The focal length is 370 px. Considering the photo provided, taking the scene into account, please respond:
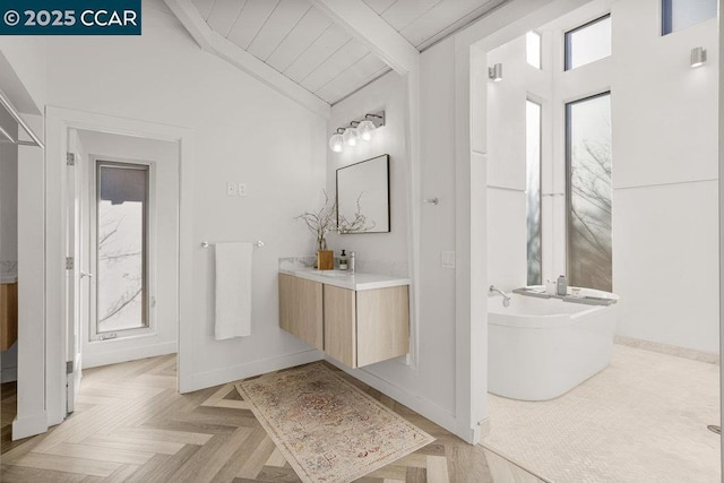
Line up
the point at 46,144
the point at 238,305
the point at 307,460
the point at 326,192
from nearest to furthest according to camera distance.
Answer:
the point at 307,460 < the point at 46,144 < the point at 238,305 < the point at 326,192

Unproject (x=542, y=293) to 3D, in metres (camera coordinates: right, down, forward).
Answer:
(1.76, 0.51, 3.59)

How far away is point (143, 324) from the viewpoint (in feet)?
12.2

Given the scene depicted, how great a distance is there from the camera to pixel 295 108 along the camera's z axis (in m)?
3.29

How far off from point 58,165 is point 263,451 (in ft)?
7.03

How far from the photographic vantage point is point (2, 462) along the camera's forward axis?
75.0 inches

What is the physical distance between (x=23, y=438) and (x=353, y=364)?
76.6 inches

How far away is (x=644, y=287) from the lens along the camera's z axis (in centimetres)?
379

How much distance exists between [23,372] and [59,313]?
0.36 meters

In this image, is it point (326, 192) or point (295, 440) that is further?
point (326, 192)

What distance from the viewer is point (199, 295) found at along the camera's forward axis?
285 centimetres

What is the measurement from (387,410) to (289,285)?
1.22 metres

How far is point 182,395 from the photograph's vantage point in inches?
107

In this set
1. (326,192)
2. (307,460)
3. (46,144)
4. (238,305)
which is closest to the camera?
(307,460)

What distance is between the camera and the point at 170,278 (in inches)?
147

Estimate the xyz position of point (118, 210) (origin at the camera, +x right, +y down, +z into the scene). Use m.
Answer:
(-2.36, -0.30, 3.57)

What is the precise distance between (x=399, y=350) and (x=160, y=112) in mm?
2406

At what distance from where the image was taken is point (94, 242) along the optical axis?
340cm

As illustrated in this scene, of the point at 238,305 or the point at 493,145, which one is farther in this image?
the point at 493,145

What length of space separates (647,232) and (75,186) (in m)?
5.02

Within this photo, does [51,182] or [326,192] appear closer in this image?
[51,182]

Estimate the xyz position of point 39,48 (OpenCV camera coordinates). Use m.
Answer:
(-1.89, -1.13, 2.15)

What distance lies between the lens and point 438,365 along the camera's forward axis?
232cm
